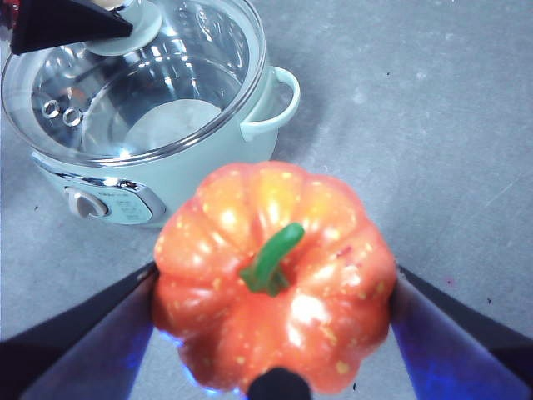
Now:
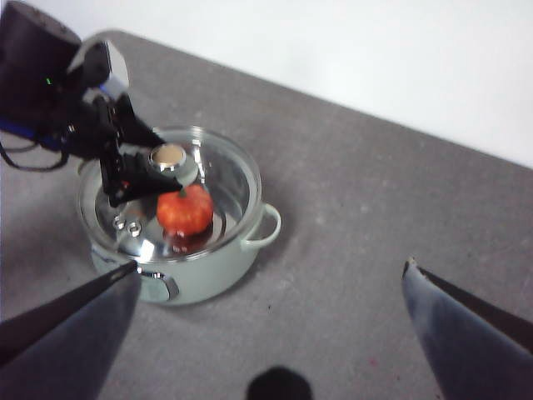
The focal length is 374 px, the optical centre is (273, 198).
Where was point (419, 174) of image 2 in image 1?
[497, 19]
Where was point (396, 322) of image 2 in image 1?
[479, 223]
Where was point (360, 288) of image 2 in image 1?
[423, 183]
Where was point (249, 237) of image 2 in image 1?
[252, 118]
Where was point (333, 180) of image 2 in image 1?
[373, 42]
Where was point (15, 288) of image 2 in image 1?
out of view
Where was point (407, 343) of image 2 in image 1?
[498, 251]
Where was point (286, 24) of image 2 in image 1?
out of view
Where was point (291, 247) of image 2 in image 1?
[320, 139]
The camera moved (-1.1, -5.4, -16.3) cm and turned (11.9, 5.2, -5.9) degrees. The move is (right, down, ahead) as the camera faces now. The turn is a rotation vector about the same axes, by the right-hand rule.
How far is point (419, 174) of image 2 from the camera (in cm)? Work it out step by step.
Same point in image 1: (497, 19)
Lens distortion: small
Corrected for the turn = (497, 19) rotated by (-11.9, -5.2, 5.9) degrees = (452, 132)
Shift in y = 132 - 174 = -42 px
Pixels from centre = 132 - 198 = -66 px
Depth = (focal length × move down - pixels from centre × move ahead) / shift = (374 × (-5.4) - (-66) × (-16.3)) / (-42) = (-2019.6 - 1075.8) / (-42) = -3095.4 / (-42) = 73.7 cm
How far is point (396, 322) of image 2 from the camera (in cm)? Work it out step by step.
Same point in image 1: (479, 223)
Lens distortion: small
Corrected for the turn = (479, 223) rotated by (-11.9, -5.2, 5.9) degrees = (437, 320)
Shift in x = 437 - 396 = 41 px
Pixels from centre = 437 - 273 = 164 px
Depth = (focal length × move right - pixels from centre × move ahead) / shift = (374 × (-1.1) - 164 × (-16.3)) / 41 = (-411.4 - (-2673.2)) / 41 = 2261.8 / 41 = 55.2 cm
